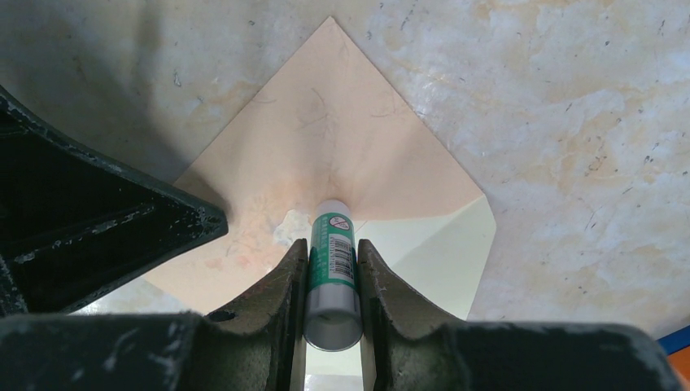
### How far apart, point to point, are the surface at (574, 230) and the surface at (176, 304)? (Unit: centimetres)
about 22.6 cm

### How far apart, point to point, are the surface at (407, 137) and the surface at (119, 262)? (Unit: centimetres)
about 13.2 cm

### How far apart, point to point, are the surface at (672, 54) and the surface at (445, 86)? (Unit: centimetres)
about 10.2 cm

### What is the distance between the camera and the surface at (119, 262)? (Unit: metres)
about 0.137 m

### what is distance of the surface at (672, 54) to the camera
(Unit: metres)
about 0.154 m

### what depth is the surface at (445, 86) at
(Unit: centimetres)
about 15.5 cm

